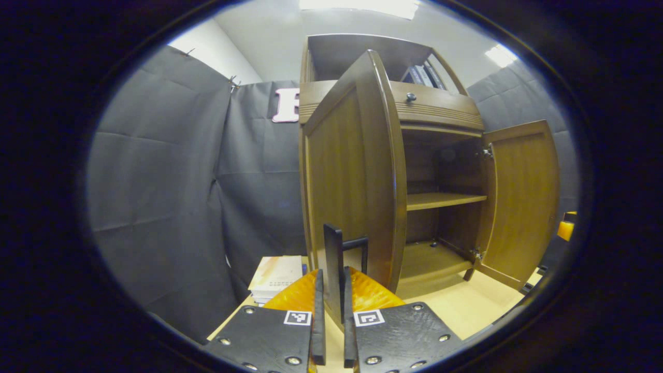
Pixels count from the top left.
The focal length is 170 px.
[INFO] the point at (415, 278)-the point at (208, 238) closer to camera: The point at (415, 278)
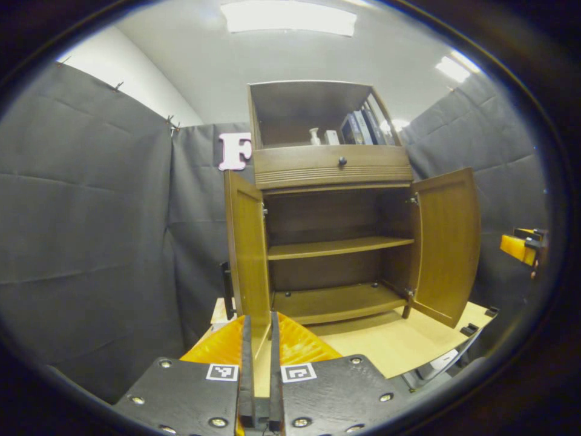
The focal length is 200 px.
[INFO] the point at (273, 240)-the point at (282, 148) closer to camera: The point at (282, 148)
